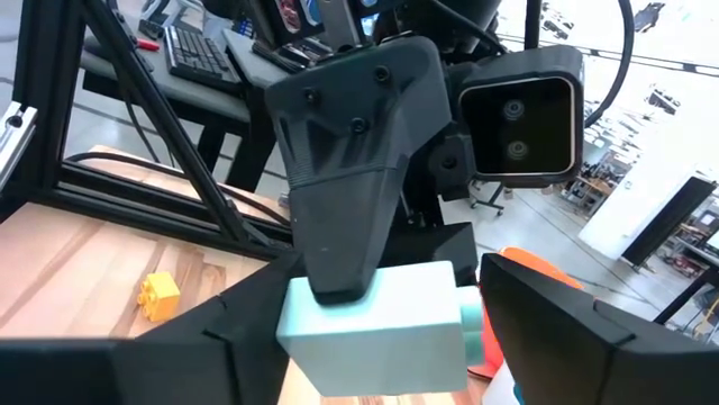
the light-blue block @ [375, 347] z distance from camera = 0.08 m.
